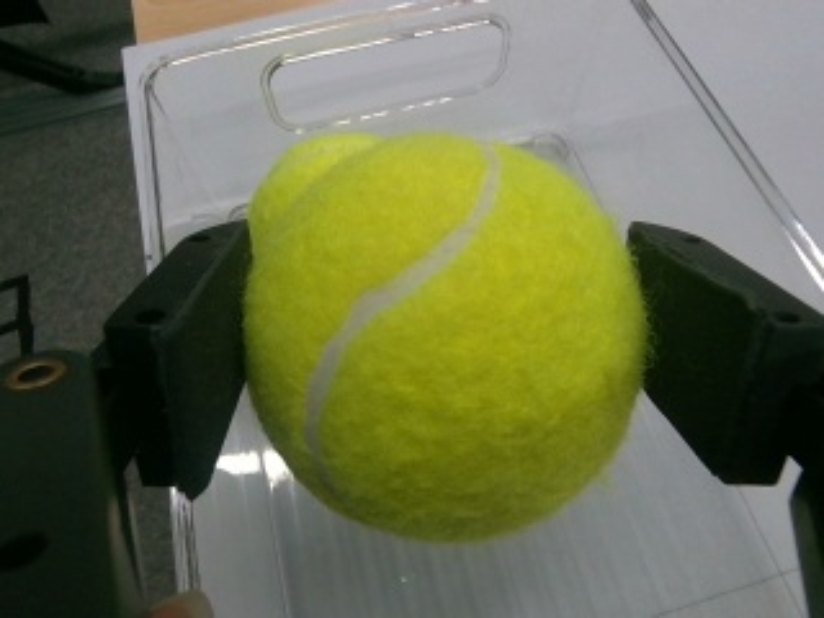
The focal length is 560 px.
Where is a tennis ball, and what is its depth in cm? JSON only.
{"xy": [444, 307], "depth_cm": 7.6}
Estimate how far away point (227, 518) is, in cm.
18.5
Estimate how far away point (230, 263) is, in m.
0.096
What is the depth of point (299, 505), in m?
0.185
